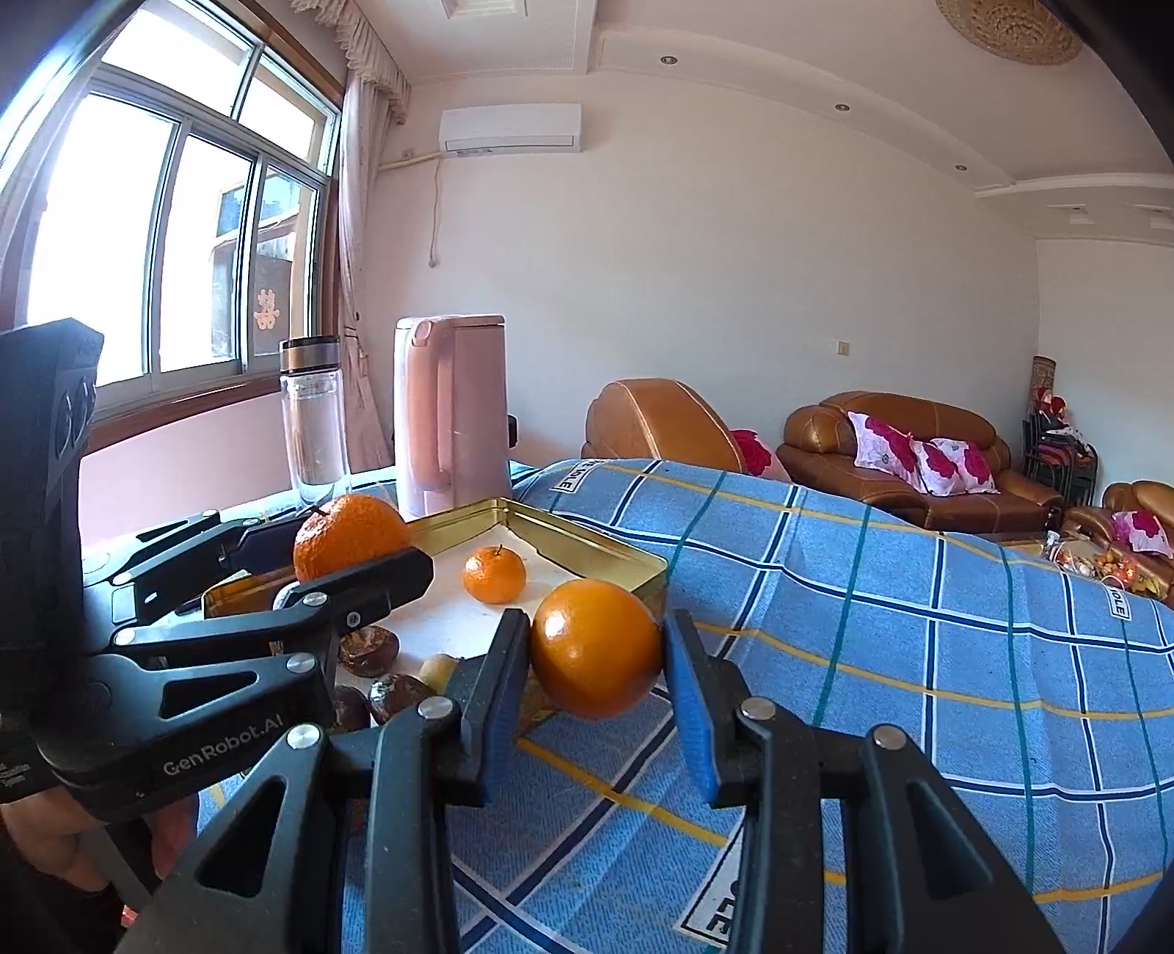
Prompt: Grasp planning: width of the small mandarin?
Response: approximately 48 millimetres

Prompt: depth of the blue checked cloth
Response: approximately 274 millimetres

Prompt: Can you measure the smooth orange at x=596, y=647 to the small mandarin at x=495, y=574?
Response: approximately 220 millimetres

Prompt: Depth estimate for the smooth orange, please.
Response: approximately 103 millimetres

